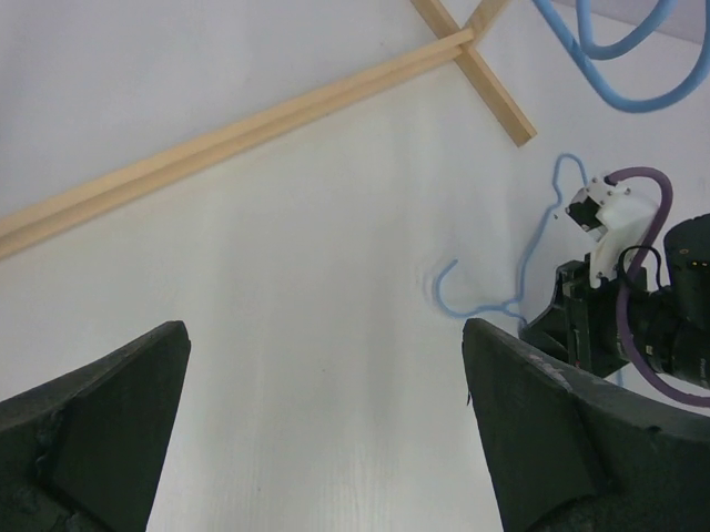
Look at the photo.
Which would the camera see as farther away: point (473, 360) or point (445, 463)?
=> Point (445, 463)
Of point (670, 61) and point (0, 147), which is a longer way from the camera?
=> Point (670, 61)
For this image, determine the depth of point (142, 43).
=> 460 mm
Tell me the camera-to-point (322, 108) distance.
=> 478 mm
